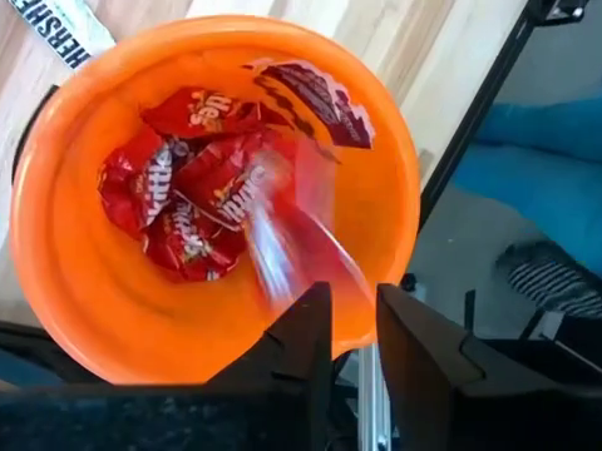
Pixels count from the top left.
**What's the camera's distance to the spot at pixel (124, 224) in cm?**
Somewhere near 22.9 centimetres.

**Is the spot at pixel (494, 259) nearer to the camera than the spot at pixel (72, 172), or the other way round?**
The spot at pixel (72, 172) is nearer the lens.

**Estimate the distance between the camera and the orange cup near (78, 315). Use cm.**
The depth is 16.6 centimetres.

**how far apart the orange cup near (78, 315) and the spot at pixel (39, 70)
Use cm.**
About 15.5 centimetres apart.

